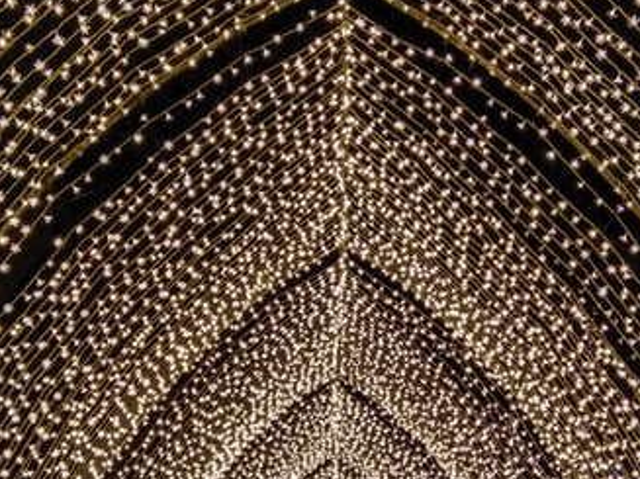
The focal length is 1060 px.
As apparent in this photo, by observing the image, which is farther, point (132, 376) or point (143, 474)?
point (143, 474)

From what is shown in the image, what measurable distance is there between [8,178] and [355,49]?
3.03 meters

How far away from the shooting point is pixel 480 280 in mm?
10498

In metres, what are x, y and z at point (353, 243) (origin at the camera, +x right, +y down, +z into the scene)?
(0.38, 0.05, 11.91)

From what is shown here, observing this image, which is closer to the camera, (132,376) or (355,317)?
(132,376)

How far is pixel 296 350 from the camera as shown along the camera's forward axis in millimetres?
14240

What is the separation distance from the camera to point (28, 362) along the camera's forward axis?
9.24 meters

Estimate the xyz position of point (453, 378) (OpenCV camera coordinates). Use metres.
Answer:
(1.82, 1.89, 14.25)

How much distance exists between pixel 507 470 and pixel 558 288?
15.7 ft

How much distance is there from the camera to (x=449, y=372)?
14.2m

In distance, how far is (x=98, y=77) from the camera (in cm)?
801

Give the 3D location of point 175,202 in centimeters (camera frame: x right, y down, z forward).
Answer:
(-128, -32, 949)

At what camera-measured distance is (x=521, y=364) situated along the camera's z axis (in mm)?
11244

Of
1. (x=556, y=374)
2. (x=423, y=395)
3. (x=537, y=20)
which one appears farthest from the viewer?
(x=423, y=395)

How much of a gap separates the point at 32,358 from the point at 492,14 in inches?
203

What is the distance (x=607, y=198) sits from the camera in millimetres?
12966

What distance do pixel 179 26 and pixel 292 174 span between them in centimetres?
246

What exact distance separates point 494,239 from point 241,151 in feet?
8.43

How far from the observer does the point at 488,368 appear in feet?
39.6

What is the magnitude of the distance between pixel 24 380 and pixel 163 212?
182 centimetres

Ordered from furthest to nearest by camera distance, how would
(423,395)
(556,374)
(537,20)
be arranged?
(423,395)
(556,374)
(537,20)

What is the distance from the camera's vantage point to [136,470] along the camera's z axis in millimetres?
13864

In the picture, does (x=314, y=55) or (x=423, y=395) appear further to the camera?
(x=423, y=395)
